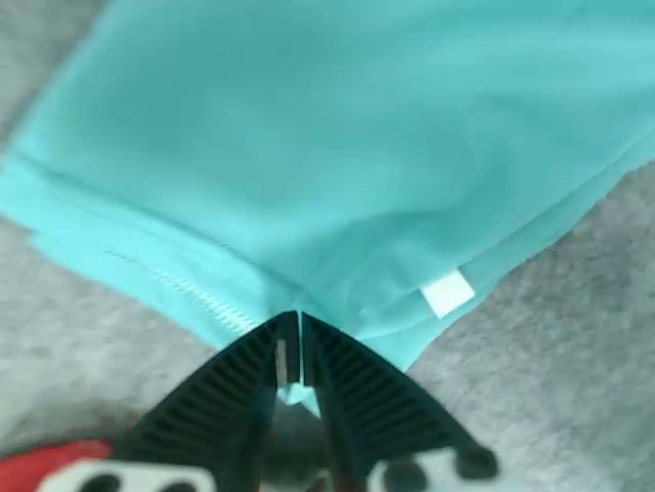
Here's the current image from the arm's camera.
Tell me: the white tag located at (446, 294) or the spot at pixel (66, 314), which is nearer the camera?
the white tag located at (446, 294)
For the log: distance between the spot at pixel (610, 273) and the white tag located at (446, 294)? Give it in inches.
roughly 2.8 inches
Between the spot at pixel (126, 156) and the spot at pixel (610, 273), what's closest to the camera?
the spot at pixel (126, 156)
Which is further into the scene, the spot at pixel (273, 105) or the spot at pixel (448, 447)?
the spot at pixel (273, 105)
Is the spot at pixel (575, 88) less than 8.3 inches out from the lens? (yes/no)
yes
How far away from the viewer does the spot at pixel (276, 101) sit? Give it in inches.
roughly 5.3 inches
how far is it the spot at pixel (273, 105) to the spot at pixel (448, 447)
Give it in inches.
roughly 4.0 inches
